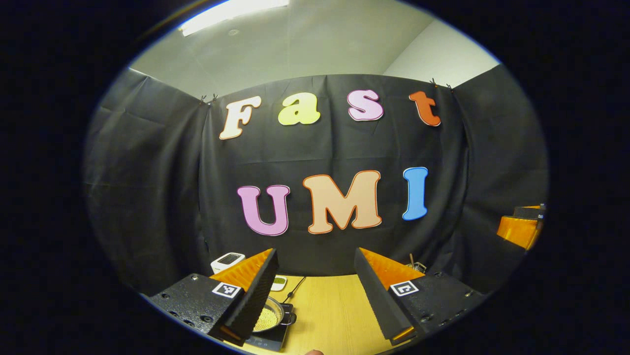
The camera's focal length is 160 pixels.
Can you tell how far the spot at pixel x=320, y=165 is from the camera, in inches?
Looks like 27.4 in.
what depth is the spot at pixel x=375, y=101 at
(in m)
The camera is 0.657 m from the spot at pixel x=375, y=101.
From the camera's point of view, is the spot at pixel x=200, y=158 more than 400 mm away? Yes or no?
Yes.
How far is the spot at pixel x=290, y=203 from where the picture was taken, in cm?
Maybe 70.8 cm.
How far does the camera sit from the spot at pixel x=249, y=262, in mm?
Somewhere near 102 mm.
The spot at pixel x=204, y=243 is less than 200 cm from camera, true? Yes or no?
Yes.
